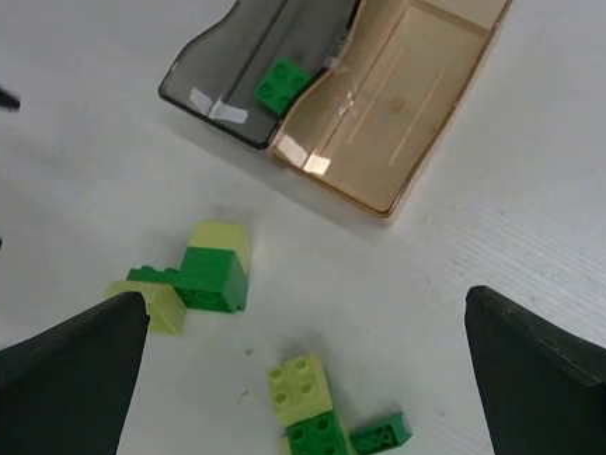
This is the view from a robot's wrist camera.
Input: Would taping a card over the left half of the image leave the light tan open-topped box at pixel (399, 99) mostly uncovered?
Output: Yes
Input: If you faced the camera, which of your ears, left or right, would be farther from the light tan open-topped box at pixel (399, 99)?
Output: Right
